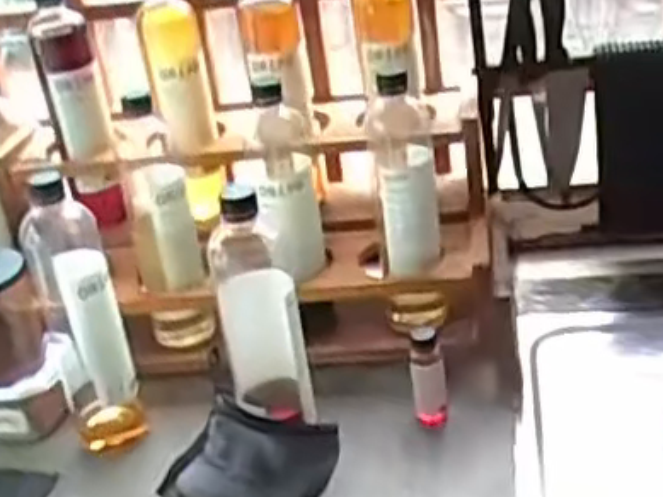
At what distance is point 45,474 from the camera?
97.9 cm

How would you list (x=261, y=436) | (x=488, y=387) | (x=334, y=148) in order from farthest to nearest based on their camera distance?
(x=334, y=148), (x=488, y=387), (x=261, y=436)

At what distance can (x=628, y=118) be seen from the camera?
1.117 meters

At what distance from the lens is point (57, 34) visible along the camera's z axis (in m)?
1.124

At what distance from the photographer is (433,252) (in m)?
0.989

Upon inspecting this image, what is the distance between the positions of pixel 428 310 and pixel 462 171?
162 millimetres

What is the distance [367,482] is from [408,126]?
365 millimetres

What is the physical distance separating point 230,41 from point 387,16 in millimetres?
240

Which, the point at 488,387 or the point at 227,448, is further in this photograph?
the point at 488,387

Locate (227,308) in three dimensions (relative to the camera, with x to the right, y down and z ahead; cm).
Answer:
(-8.9, 5.2, 87.5)

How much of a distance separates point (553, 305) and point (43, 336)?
20.78 inches

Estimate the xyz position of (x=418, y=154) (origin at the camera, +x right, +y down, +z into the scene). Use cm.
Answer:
(8.9, -9.6, 102.5)

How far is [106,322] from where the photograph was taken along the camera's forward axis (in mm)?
934

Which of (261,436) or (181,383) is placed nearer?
(261,436)

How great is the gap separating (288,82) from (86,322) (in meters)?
0.340

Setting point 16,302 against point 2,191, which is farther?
point 2,191

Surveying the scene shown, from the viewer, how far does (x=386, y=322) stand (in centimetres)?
109.6

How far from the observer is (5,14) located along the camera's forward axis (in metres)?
1.169

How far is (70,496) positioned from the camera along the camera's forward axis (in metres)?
0.928

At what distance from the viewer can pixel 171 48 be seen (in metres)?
1.076

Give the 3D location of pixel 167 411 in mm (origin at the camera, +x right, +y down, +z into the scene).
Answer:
(-161, 161, 1016)

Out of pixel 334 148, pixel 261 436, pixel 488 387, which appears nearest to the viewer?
pixel 261 436

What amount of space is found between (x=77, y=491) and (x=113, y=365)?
11.6 centimetres
